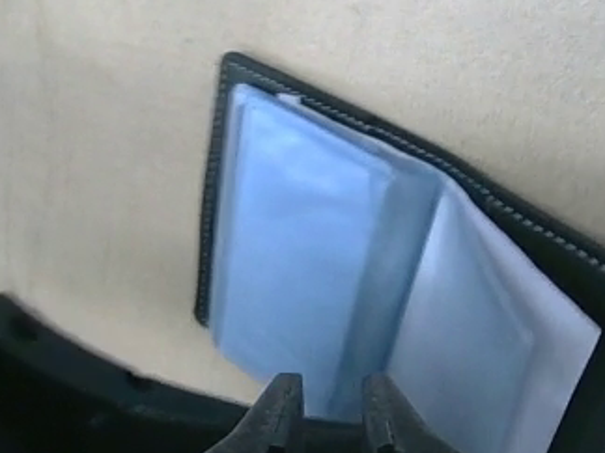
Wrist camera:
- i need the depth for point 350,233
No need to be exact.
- Approximately 20 cm.
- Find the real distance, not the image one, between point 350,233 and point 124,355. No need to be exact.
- The distance is about 17 cm.
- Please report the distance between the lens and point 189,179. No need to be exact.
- Roughly 27 cm from the viewpoint.
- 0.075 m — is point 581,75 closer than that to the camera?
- No.
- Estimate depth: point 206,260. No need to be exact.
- Estimated at 26 cm.
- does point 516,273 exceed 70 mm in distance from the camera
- Yes.
